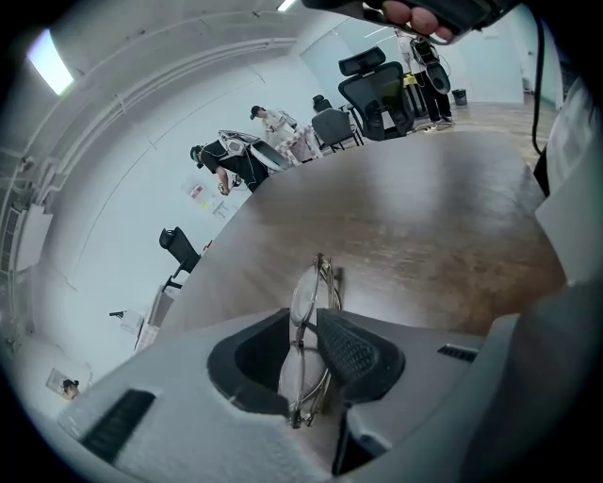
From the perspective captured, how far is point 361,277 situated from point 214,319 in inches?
10.54

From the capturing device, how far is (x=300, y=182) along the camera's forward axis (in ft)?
1.210

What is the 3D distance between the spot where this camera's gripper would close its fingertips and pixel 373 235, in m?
0.099

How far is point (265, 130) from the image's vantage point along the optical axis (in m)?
2.144

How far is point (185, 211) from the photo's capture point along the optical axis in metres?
1.657

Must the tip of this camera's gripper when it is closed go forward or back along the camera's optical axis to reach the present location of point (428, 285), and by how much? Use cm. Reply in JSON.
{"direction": "back", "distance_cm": 2.2}

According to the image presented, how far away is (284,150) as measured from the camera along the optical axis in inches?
64.67

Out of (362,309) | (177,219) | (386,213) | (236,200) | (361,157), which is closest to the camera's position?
(362,309)

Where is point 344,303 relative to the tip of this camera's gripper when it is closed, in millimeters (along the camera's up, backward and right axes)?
(-7, -14, 32)

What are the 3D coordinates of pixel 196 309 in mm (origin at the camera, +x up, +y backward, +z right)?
(-179, -290, -264)

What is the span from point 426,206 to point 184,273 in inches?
100.31

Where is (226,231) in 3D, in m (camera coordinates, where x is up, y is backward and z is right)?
(0.027, -0.503, -0.282)

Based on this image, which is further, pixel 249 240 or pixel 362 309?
pixel 249 240

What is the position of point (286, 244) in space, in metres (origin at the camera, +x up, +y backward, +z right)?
(-0.010, -0.231, -0.024)

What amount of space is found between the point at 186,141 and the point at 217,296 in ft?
8.147

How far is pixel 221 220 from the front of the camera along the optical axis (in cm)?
192.0

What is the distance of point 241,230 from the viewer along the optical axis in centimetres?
40.3

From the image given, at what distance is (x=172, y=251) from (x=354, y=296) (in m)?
2.064

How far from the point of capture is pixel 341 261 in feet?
0.503

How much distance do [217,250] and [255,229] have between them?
0.206 meters

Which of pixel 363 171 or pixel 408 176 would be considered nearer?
pixel 408 176

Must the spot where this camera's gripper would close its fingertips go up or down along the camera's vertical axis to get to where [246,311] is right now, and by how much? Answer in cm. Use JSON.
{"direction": "down", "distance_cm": 5.5}

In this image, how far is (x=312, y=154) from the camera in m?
2.228

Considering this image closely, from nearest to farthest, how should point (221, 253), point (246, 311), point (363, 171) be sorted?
1. point (246, 311)
2. point (363, 171)
3. point (221, 253)

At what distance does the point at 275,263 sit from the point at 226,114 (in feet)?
9.376

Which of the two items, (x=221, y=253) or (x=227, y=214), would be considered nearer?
(x=221, y=253)

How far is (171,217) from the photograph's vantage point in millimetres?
1557
